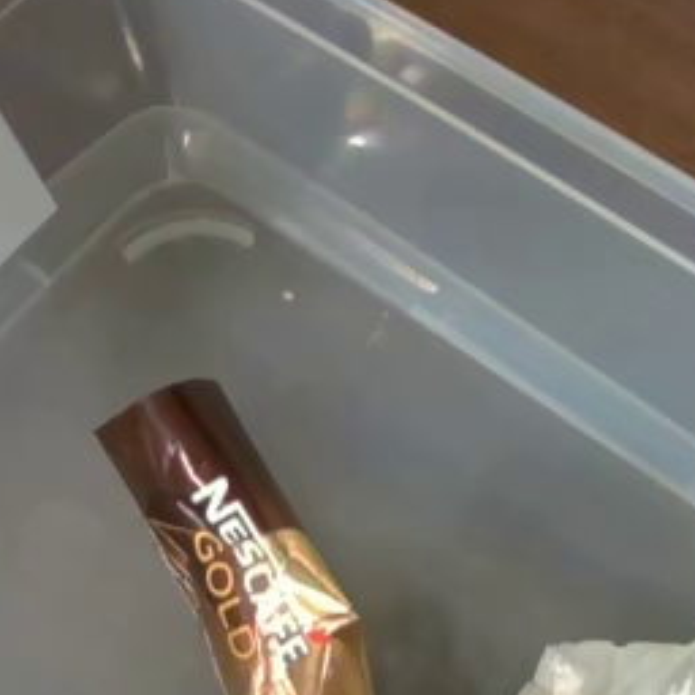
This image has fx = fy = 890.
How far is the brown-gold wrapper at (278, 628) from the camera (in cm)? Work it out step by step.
Physical size ≈ 3.4 cm
Edge pixels: (214, 658), (345, 598)
Size in pixels = √((345 - 214)² + (658 - 598)²) = 144 px
Distance = focal length · physical size / size in pixels = 890 · 3.4 / 144 = 21.0 cm
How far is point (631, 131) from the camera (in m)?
0.31
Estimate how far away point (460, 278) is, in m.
0.26
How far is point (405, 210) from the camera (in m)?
0.25
